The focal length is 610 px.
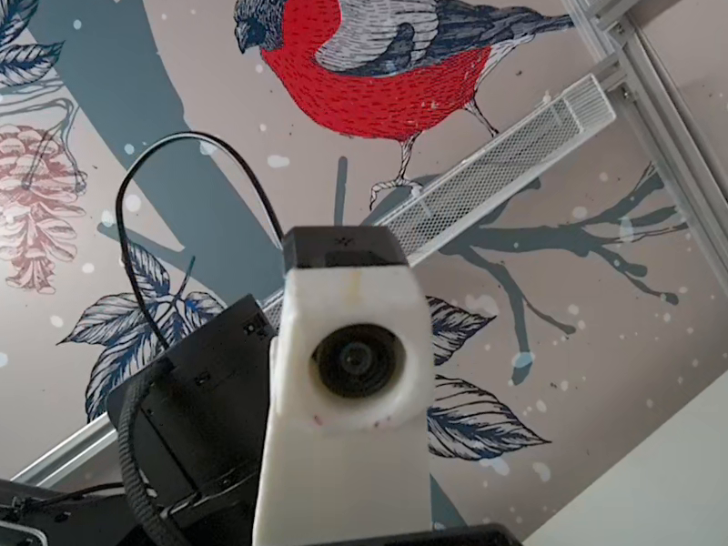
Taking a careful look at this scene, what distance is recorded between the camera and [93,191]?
693 mm

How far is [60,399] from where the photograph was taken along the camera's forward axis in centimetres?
69.3

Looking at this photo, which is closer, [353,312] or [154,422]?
[353,312]

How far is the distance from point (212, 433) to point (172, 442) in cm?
1.9

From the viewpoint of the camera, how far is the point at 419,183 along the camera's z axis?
722 millimetres

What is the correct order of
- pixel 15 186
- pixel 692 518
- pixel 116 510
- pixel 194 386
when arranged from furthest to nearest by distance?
pixel 15 186 > pixel 692 518 > pixel 116 510 > pixel 194 386

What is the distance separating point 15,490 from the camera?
1.011 ft

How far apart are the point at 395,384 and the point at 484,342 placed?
623 millimetres

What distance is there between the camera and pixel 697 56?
673 millimetres

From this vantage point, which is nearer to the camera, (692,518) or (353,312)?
(353,312)

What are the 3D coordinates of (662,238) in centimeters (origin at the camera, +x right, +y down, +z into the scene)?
(38.2, -3.9, 75.9)

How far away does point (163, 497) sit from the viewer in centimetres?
23.7

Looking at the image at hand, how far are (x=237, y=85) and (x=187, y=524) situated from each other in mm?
546

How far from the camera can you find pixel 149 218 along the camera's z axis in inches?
26.94

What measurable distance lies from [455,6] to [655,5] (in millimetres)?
223

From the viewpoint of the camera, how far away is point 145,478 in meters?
0.239

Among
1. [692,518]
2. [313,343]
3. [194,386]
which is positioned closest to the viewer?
[313,343]

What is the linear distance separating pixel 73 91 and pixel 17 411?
1.083 feet

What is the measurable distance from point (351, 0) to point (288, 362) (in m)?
0.654

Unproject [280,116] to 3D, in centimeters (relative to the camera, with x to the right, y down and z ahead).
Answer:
(-9.1, -16.1, 70.3)

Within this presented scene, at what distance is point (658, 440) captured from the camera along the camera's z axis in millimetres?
659

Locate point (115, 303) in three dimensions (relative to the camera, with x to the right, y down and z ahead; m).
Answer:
(-0.273, 0.034, 0.696)
